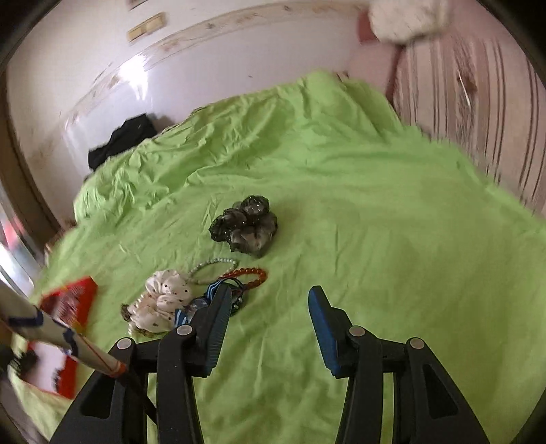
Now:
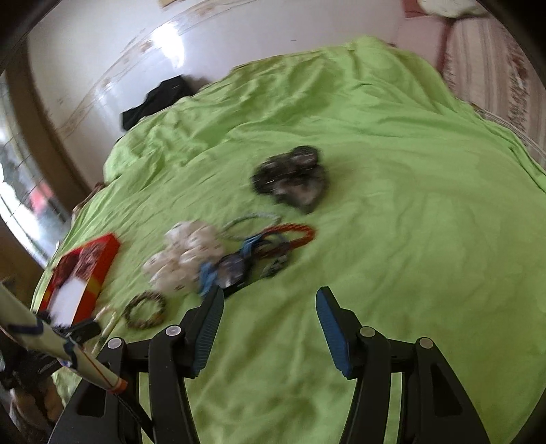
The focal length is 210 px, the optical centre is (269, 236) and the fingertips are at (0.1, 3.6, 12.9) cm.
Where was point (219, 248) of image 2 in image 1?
[187, 292]
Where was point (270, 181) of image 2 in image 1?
[226, 231]
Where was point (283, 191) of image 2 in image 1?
[238, 240]
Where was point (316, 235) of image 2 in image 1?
[268, 276]
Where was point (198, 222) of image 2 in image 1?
[169, 270]
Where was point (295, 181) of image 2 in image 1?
[248, 230]
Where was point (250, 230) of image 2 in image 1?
[212, 274]
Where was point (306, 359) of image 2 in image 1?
[266, 378]
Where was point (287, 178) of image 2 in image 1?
[240, 228]
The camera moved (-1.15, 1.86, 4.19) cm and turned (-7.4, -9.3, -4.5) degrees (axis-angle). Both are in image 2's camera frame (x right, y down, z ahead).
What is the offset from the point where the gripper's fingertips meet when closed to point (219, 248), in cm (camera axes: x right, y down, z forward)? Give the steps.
Match in image 1: (187, 292)
Lens distortion: too large to triangulate
Estimated depth ≈ 21.7 cm
Right of the camera = (x - centre x) × depth / focal length = (219 - 269) × 21.7 / 210 = -5.2 cm
Down from the camera = (y - centre y) × depth / focal length = (248 - 236) × 21.7 / 210 = 1.2 cm
From the fingertips = (right, down, depth) - fingertips = (-5.2, 1.2, 21.7) - (0.1, 3.6, 12.9) = (-5.3, -2.4, 8.8) cm
Is that point where the fingertips would close? no
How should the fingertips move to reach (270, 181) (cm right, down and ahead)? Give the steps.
Match in image 1: (226, 231)
Lens distortion: small
Corrected for the turn = (226, 231) rotated by (7.4, 9.3, 4.5) degrees = (262, 202)
Disparity in y = 202 - 181 = 21 px
Pixels from centre = 202 - 236 = -34 px
Depth = (focal length × move down - pixels from centre × move ahead) / disparity = (210 × 1.86 - (-34) × 4.19) / 21 = (390.6 - (-142.46)) / 21 = 533.06 / 21 = 25.4 cm
Right of the camera = (x - centre x) × depth / focal length = (270 - 269) × 25.4 / 210 = 0.1 cm
Down from the camera = (y - centre y) × depth / focal length = (181 - 236) × 25.4 / 210 = -6.7 cm
From the fingertips = (right, down, depth) - fingertips = (0.1, -6.7, 25.4) - (0.1, 3.6, 12.9) = (0.0, -10.3, 12.5) cm
Is that point where the fingertips would close? no
